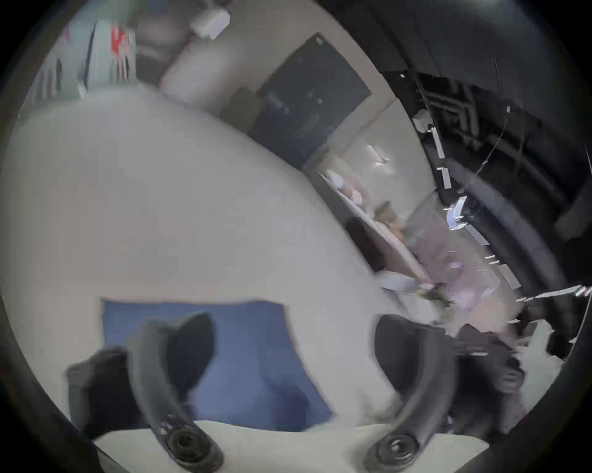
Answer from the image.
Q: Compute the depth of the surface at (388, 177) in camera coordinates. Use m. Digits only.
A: 3.740
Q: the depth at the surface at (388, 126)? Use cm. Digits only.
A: 281.0
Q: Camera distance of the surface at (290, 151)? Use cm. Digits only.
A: 282.2
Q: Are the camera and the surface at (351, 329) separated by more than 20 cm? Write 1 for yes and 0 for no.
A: 1
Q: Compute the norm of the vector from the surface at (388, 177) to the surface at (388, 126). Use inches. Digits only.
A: 50.8
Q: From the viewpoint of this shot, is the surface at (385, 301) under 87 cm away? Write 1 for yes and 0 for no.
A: 1
